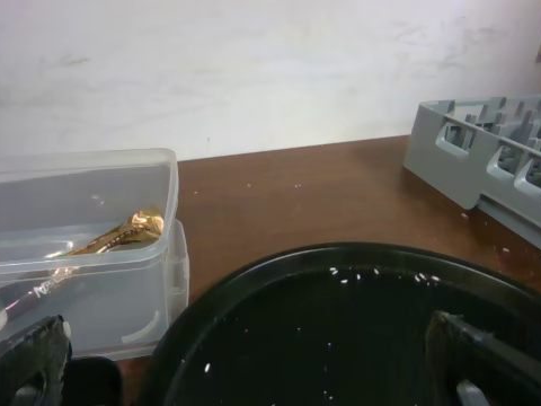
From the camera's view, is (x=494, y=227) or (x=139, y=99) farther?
(x=139, y=99)

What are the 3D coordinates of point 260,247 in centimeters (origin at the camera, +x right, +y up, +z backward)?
(-1.2, -5.1, -42.1)

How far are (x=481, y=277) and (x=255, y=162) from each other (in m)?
0.379

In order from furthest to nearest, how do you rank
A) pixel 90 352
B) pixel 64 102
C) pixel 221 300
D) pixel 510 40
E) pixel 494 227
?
pixel 510 40, pixel 64 102, pixel 494 227, pixel 221 300, pixel 90 352

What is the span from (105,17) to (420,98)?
22.83 inches

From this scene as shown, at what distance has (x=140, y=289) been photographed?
0.820 ft

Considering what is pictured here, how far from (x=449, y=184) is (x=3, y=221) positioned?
572 mm

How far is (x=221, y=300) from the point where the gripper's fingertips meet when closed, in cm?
23.4

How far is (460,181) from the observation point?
19.95 inches

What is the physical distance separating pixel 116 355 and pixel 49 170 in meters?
0.210

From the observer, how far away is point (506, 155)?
18.15 inches

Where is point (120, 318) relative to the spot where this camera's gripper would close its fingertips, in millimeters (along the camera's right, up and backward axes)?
(-105, -51, -168)

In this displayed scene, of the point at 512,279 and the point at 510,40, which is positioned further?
the point at 510,40

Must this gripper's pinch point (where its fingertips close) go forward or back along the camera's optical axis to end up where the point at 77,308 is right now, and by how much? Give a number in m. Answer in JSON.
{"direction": "forward", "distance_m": 0.152}

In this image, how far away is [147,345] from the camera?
28.6 centimetres

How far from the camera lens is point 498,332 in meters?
0.317

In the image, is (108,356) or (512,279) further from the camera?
(512,279)

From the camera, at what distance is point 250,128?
64.3 cm

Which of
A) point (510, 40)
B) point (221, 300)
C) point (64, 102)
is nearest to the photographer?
point (221, 300)

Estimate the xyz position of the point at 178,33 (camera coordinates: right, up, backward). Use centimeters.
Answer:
(-13.7, 25.2, -53.4)

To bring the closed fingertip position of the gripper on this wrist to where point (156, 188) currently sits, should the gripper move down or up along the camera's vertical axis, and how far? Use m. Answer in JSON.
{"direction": "up", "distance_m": 0.049}

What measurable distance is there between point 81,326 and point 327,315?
20.1cm

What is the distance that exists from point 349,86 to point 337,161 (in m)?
0.146

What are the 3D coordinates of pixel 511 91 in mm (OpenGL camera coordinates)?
(512, 237, -804)

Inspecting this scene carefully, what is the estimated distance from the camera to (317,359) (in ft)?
0.945

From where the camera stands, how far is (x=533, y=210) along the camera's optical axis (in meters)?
0.415

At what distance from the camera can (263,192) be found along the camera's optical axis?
53.5cm
